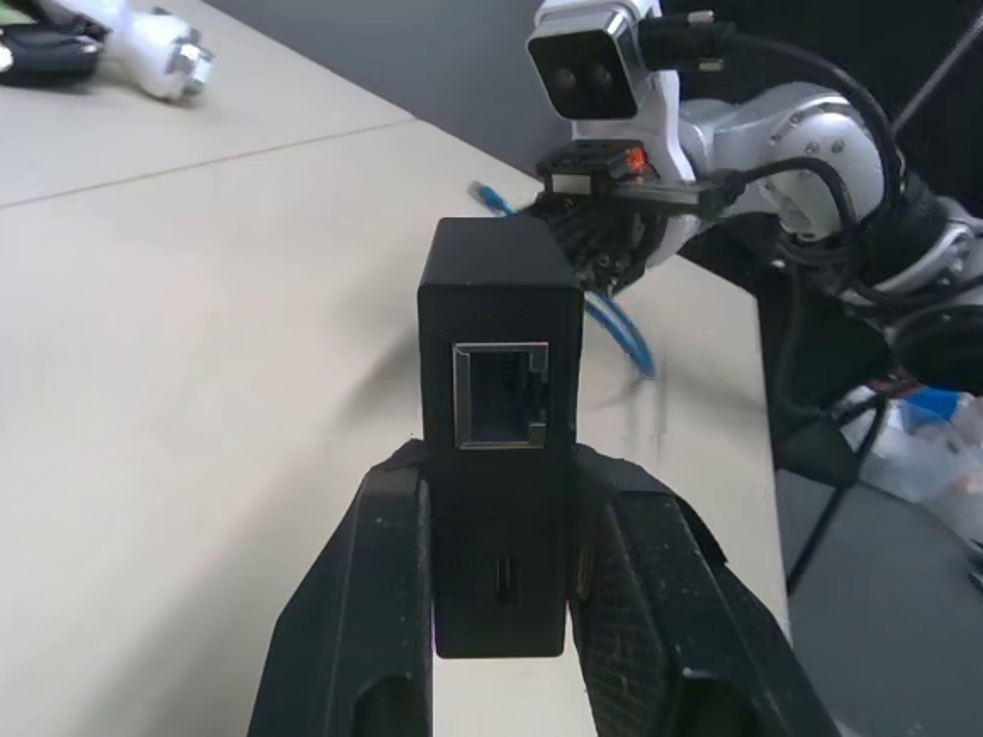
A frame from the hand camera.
**Estimate the physical length of the small black box from the picture. Give it in cm.**
Approximately 6.6 centimetres

**Can I get the width of the small black box (cm)?**
Approximately 1.9 centimetres

**Could you estimate how far the small black box is from the camera (cm)?**
Approximately 8.1 centimetres

